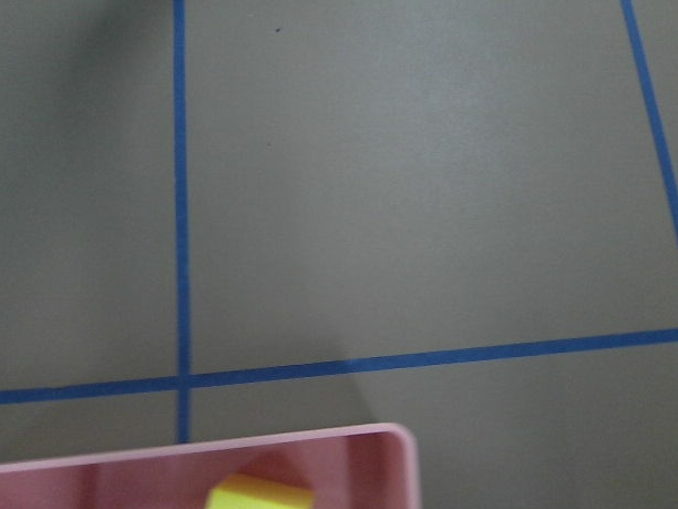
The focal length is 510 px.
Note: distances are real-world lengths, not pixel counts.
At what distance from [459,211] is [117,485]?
328mm

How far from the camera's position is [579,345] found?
15.34 inches

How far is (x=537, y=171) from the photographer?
42.0cm

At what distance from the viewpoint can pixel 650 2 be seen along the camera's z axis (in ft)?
1.49

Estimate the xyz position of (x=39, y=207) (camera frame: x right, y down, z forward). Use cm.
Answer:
(-24.7, -3.8, 41.8)

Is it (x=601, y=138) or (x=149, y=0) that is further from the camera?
(x=149, y=0)

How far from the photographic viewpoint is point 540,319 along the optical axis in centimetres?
39.4

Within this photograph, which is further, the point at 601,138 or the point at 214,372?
the point at 601,138

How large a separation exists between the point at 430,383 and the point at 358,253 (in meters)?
0.11

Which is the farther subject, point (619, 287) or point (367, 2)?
point (367, 2)

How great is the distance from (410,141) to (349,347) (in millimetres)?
177

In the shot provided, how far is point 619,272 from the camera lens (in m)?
0.40

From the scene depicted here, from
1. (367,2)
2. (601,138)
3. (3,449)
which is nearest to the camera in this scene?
(3,449)

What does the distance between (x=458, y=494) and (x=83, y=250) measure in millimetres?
342

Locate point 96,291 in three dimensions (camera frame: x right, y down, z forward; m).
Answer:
(-0.191, 0.029, 0.402)

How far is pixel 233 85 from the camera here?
0.44m

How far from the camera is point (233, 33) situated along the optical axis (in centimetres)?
45.1

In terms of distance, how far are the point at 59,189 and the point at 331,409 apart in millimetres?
286

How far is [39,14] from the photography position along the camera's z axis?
45.8 cm

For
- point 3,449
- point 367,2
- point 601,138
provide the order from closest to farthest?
1. point 3,449
2. point 601,138
3. point 367,2

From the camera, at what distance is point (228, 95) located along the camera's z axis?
438 millimetres

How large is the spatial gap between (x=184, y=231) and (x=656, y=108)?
40.8 cm

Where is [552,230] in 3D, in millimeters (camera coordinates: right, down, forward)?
(170, -20, 409)
